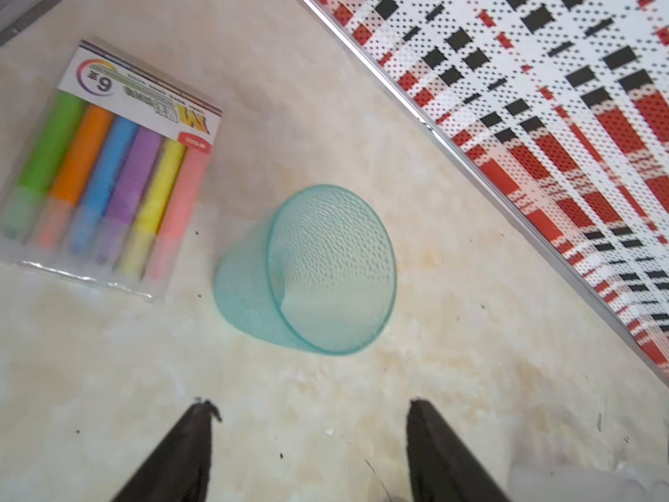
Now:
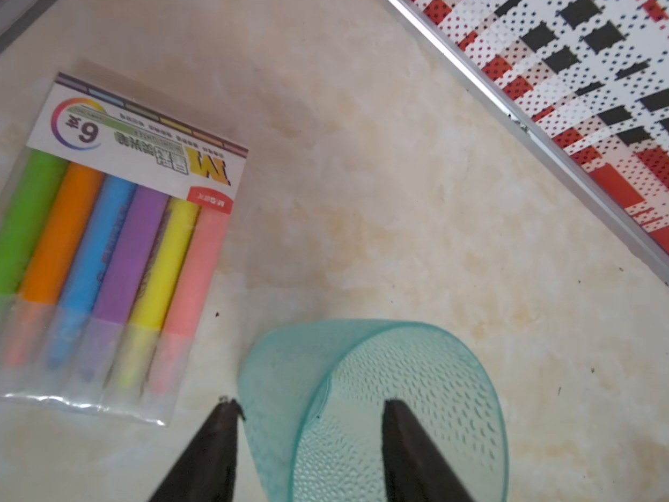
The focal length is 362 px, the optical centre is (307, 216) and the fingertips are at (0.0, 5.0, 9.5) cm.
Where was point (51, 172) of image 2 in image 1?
[75, 109]
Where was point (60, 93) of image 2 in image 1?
[84, 54]
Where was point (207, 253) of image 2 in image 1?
[191, 180]
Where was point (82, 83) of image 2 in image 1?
[100, 49]
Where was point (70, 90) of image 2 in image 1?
[90, 53]
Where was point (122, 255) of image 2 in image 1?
[127, 176]
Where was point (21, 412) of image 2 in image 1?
[44, 290]
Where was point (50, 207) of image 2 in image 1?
[74, 135]
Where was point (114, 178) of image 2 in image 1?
[122, 119]
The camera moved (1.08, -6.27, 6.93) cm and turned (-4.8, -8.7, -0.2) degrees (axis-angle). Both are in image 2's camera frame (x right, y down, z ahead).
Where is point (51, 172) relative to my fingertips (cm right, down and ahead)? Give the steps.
Match in image 1: (75, 109)
Lens distortion: small
With the camera's turn undone = (75, 109) rotated by (4.8, 8.7, 0.2) degrees = (142, 85)
Disparity in x = 142 - 51 = 91 px
Pixels from centre = 142 - 307 = -165 px
Depth = (focal length × move right - pixels from centre × move ahead) / disparity = (362 × 1.08 - (-165) × 6.93) / 91 = (390.96 - (-1143.45)) / 91 = 1534.41 / 91 = 16.9 cm
Right of the camera = (x - centre x) × depth / focal length = (51 - 307) × 16.9 / 362 = -12.0 cm
Down from the camera = (y - centre y) × depth / focal length = (172 - 216) × 16.9 / 362 = -2.1 cm
Offset = (right, down, depth) - fingertips = (-12.0, -2.1, 16.9) - (0.0, 5.0, 9.5) = (-12.0, -7.1, 7.4) cm
Between the fingers? no
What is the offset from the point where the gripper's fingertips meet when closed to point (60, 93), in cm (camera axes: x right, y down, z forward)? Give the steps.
Match in image 1: (84, 54)
Lens distortion: small
With the camera's turn undone = (84, 54) rotated by (4.8, 8.7, 0.2) degrees = (147, 30)
Disparity in x = 147 - 60 = 87 px
Pixels from centre = 147 - 307 = -160 px
Depth = (focal length × move right - pixels from centre × move ahead) / disparity = (362 × 1.08 - (-160) × 6.93) / 87 = (390.96 - (-1108.8)) / 87 = 1499.76 / 87 = 17.2 cm
Right of the camera ≈ -11.8 cm
Down from the camera ≈ -5.5 cm
Offset = (right, down, depth) - fingertips = (-11.8, -5.5, 17.2) - (0.0, 5.0, 9.5) = (-11.8, -10.5, 7.7) cm
Between the fingers? no
